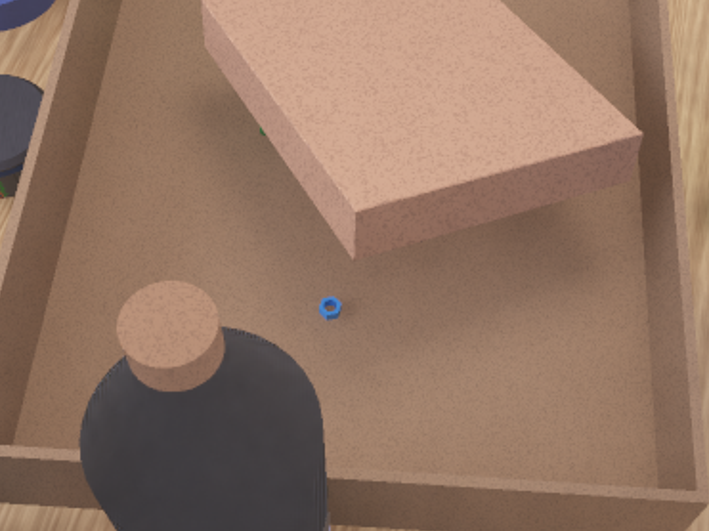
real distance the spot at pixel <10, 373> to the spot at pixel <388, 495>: 237mm
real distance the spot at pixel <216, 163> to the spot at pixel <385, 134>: 173mm
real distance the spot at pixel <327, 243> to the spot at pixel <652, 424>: 243mm
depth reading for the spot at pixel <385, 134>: 605mm
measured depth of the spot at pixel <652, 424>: 627mm
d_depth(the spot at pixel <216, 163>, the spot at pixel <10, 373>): 122mm
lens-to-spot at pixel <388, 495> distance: 549mm
